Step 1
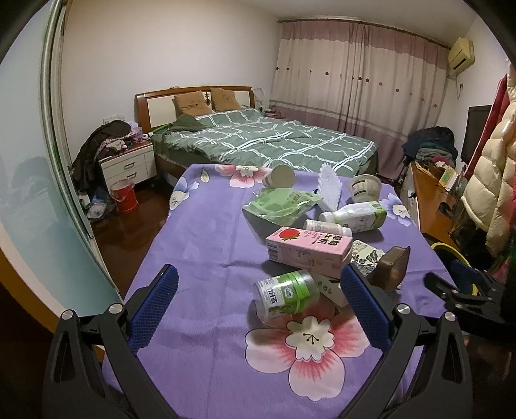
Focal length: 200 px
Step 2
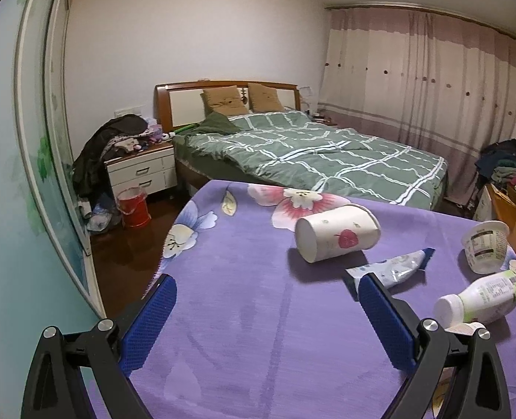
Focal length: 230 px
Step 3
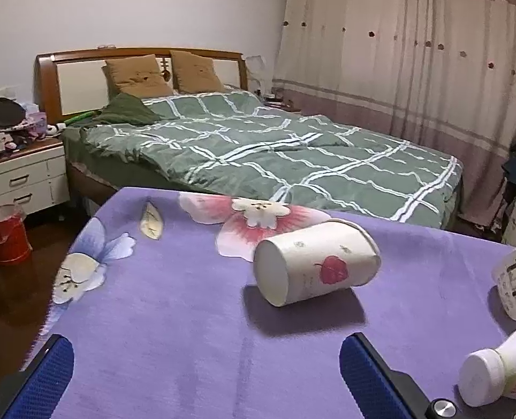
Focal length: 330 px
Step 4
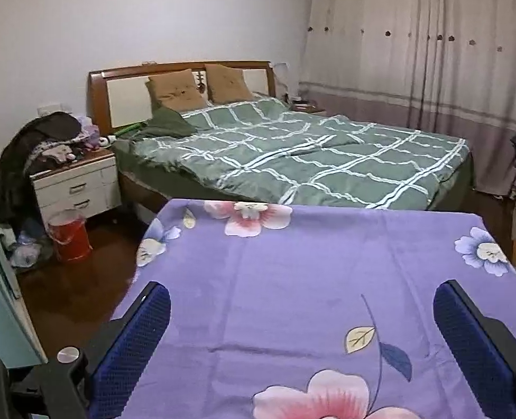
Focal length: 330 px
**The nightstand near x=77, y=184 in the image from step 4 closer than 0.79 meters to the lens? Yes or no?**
no

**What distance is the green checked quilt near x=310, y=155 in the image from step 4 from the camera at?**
around 1.58 meters

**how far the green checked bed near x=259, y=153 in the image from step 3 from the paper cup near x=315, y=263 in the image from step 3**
around 1.05 meters

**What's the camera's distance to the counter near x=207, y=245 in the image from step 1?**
around 0.33 meters

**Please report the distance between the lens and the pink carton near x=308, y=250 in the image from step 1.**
around 0.25 meters

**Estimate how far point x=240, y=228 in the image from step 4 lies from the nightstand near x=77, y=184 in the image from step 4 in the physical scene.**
around 1.62 meters

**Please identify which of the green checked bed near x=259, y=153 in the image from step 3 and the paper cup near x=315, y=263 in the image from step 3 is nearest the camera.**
the paper cup

